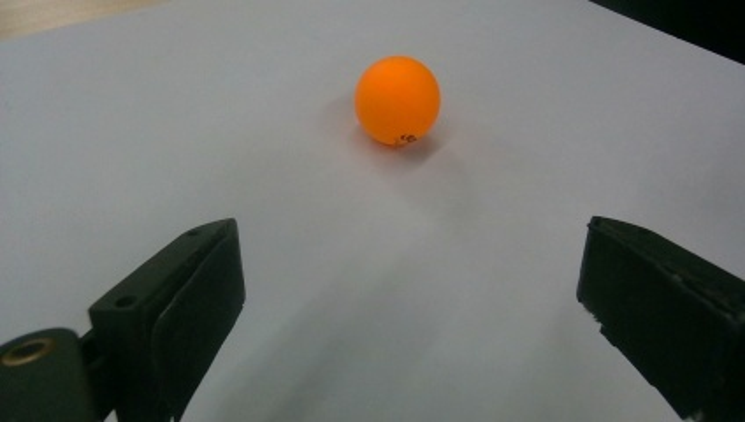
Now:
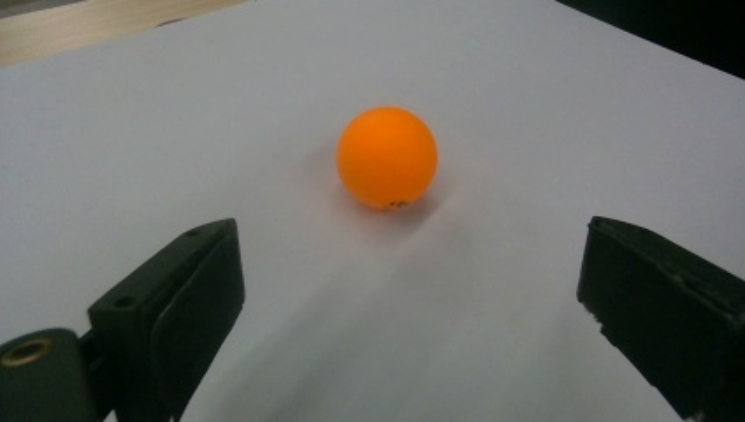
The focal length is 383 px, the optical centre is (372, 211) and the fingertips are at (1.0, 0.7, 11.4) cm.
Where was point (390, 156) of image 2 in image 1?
[402, 94]
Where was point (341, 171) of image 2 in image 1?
[358, 111]
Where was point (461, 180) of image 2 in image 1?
[462, 127]
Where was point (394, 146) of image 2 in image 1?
[405, 86]
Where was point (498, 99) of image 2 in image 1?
[494, 62]
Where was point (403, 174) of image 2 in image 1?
[413, 110]
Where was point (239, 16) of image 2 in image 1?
out of view
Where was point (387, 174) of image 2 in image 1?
[399, 110]
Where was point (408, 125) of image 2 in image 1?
[417, 71]
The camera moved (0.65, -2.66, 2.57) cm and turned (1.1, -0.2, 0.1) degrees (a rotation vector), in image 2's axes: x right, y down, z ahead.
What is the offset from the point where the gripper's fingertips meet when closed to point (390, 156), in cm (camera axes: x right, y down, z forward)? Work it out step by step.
In image 1: (402, 94)
Lens distortion: small
Without the rotation = (402, 94) rotated by (-1.1, 0.2, -0.1) degrees = (403, 102)
Shift in y = 102 − 156 = -54 px
Pixels from centre = 102 − 211 = -109 px
Depth = (focal length × move down − pixels from centre × move ahead) / shift = (383 × (-2.66) − (-109) × 2.57) / (-54) = (-1018.78 − (-280.13)) / (-54) = -738.65 / (-54) = 13.7 cm
Right of the camera = (x − centre x) × depth / focal length = (390 − 372) × 13.7 / 383 = 0.6 cm
Down from the camera = (y − centre y) × depth / focal length = (156 − 211) × 13.7 / 383 = -2.0 cm
Offset = (right, down, depth) − fingertips = (0.6, -2.0, 13.7) − (1.0, 0.7, 11.4) = (-0.4, -2.7, 2.3) cm
If I closed now, would that point be between the fingertips? no
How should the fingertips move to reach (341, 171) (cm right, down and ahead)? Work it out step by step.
In image 1: (358, 111)
Lens distortion: small
Without the rotation = (358, 111) rotated by (-1.1, 0.2, -0.1) degrees = (359, 119)
Shift in y = 119 − 171 = -52 px
Pixels from centre = 119 − 211 = -92 px
Depth = (focal length × move down − pixels from centre × move ahead) / shift = (383 × (-2.66) − (-92) × 2.57) / (-52) = (-1018.78 − (-236.44)) / (-52) = -782.34 / (-52) = 15.0 cm
Right of the camera = (x − centre x) × depth / focal length = (341 − 372) × 15.0 / 383 = -1.2 cm
Down from the camera = (y − centre y) × depth / focal length = (171 − 211) × 15.0 / 383 = -1.6 cm
Offset = (right, down, depth) − fingertips = (-1.2, -1.6, 15.0) − (1.0, 0.7, 11.4) = (-2.2, -2.3, 3.6) cm
If I closed now, would that point be between the fingertips? no
